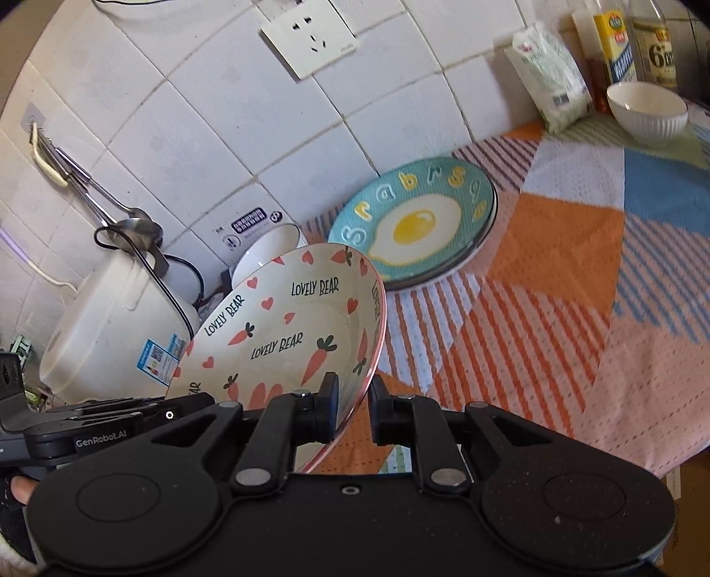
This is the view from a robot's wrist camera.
closer to viewer the egg plate at (x=422, y=222) vs the point at (x=213, y=438)	point at (x=213, y=438)
the egg plate at (x=422, y=222) distance from the point at (x=170, y=408) (millimeters)	304
the point at (x=493, y=136) distance from viewpoint (millimeters)	404
the point at (x=610, y=294) camera distance (millimeters)	207
the point at (x=440, y=138) camera range (millimeters)	413
the point at (x=170, y=408) depth from viewpoint (millimeters)	193
